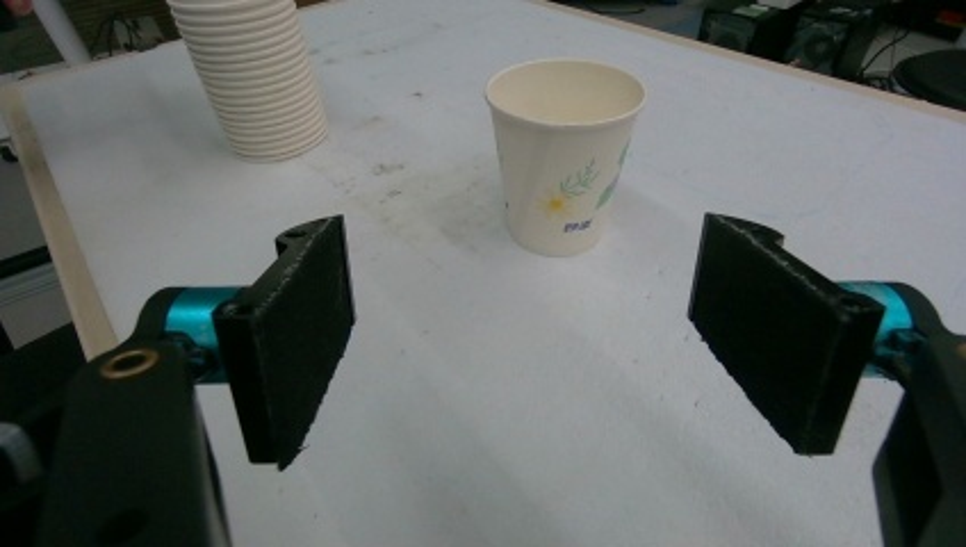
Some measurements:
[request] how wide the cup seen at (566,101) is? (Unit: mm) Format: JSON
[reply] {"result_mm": 58}
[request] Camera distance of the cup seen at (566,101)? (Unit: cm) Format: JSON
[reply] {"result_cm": 25.6}
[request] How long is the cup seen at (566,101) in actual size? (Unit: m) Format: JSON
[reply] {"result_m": 0.097}
